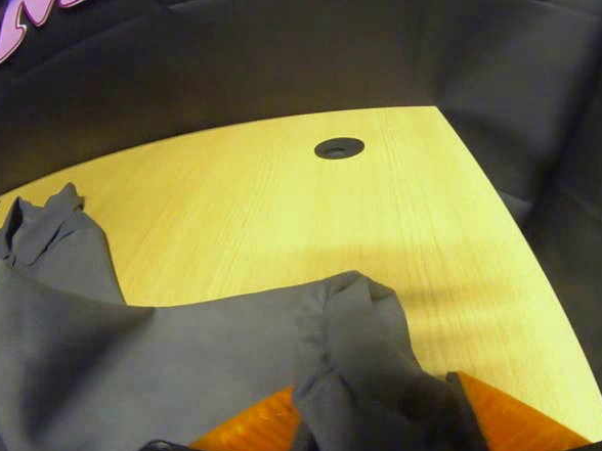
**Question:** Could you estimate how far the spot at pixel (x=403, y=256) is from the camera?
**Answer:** 200 mm.

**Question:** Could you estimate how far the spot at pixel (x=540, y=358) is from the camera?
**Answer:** 121 mm.

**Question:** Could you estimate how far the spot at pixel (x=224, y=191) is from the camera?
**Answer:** 303 mm.

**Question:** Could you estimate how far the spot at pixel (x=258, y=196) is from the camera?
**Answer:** 285 mm.

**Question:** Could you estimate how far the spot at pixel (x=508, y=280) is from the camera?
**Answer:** 165 mm.

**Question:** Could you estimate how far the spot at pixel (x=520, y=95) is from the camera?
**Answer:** 319 mm.

